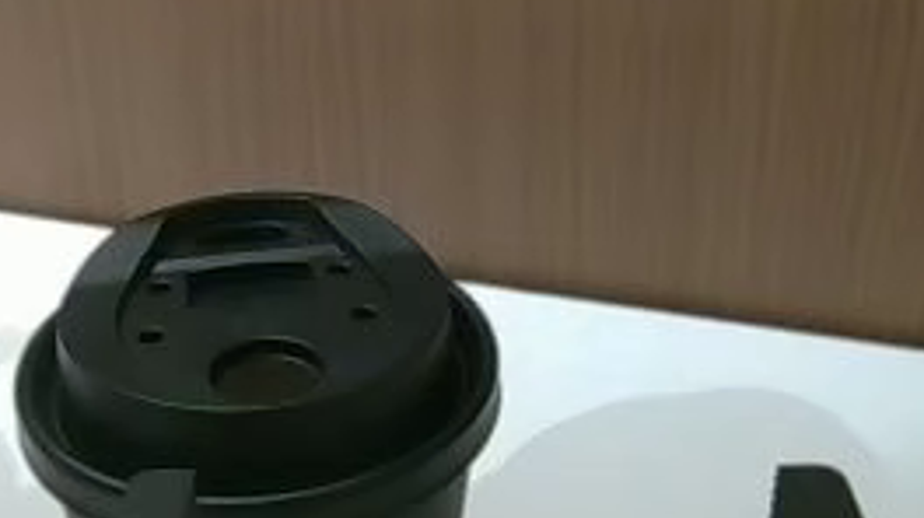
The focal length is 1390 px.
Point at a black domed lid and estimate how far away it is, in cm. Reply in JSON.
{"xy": [271, 344], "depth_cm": 24.7}
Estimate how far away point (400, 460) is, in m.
0.23
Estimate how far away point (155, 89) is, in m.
0.48
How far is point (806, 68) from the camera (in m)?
0.40
